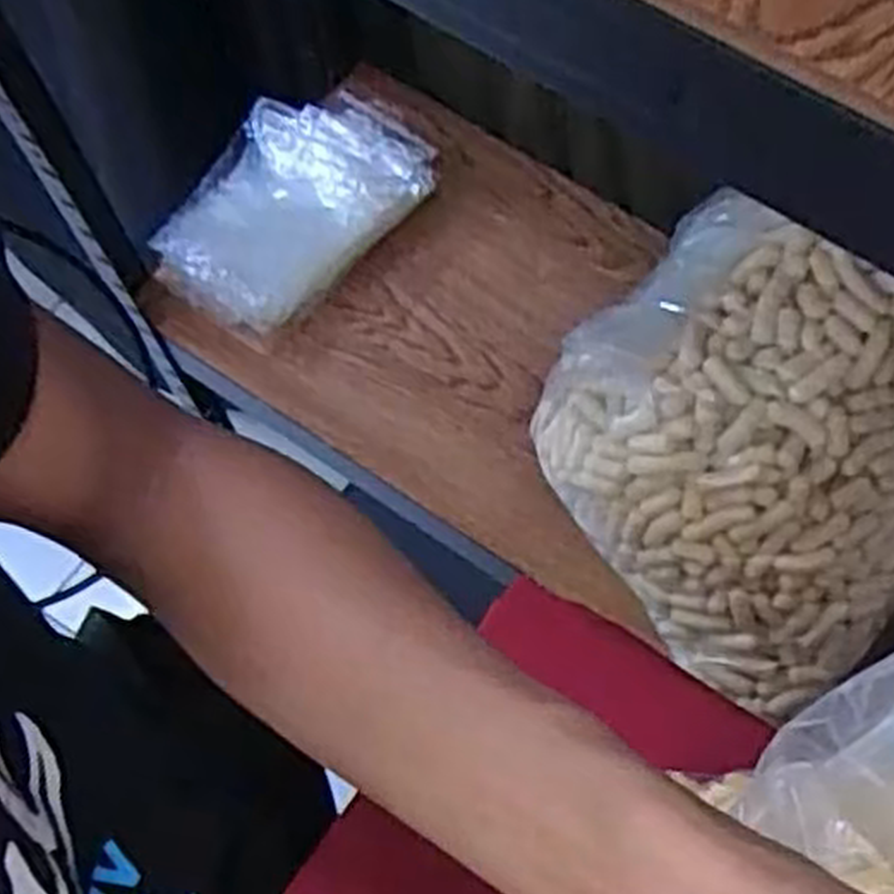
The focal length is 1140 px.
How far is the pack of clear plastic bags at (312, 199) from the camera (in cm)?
86.4
